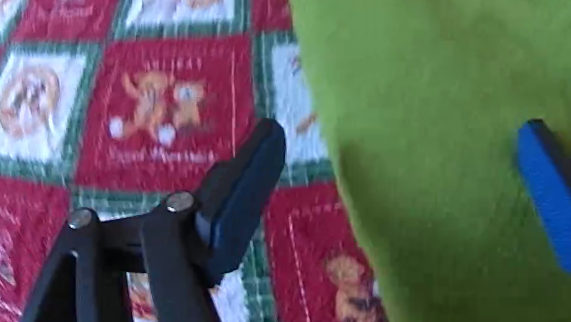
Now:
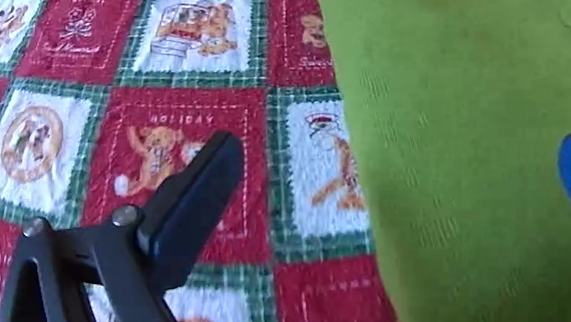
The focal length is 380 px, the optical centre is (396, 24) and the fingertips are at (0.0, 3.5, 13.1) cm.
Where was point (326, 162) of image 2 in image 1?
[309, 95]
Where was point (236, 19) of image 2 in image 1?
out of view
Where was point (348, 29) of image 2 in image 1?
out of view
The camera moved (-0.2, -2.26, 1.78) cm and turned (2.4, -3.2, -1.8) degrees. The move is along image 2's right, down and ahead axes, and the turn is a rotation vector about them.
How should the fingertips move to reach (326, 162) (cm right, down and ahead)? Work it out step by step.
Match in image 1: (309, 95)
Lens distortion: too large to triangulate
Depth by eye ≈ 16.9 cm
Right of the camera ≈ -3.3 cm
Down from the camera ≈ 6.5 cm
From the fingertips = (right, down, depth) - fingertips = (-3.3, 6.5, 16.9) - (0.0, 3.5, 13.1) = (-3.3, 3.0, 3.8) cm
Between the fingers? no
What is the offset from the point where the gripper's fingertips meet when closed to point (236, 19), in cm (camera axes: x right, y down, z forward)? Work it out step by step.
Match in image 1: out of view, so can't triangulate
Depth by eye ≈ 22.8 cm
Right of the camera ≈ -10.2 cm
Down from the camera ≈ -0.3 cm
From the fingertips = (right, down, depth) - fingertips = (-10.2, -0.3, 22.8) - (0.0, 3.5, 13.1) = (-10.2, -3.8, 9.7) cm
Between the fingers? no
